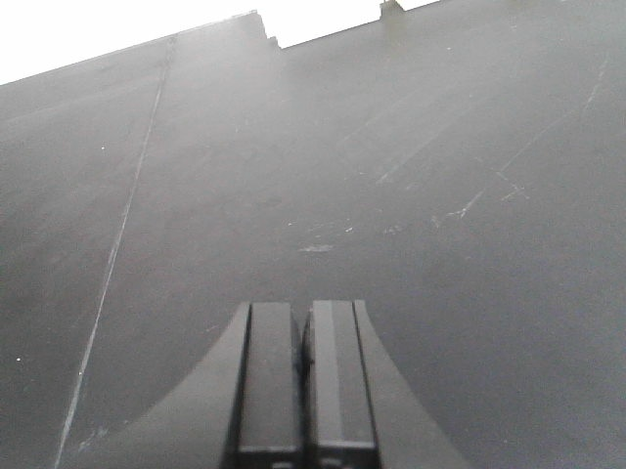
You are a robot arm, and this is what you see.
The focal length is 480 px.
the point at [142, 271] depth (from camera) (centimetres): 35
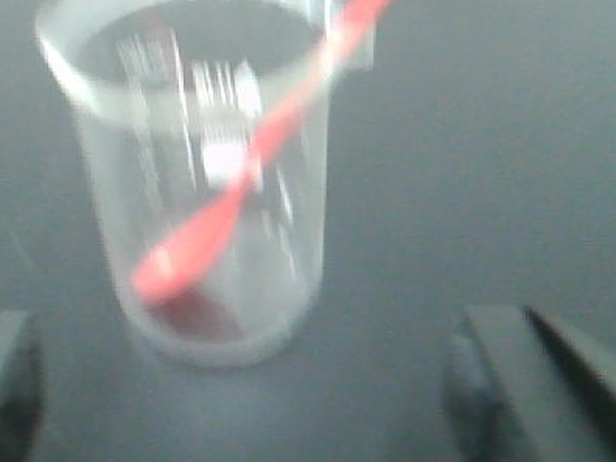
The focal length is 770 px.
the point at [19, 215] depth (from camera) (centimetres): 23
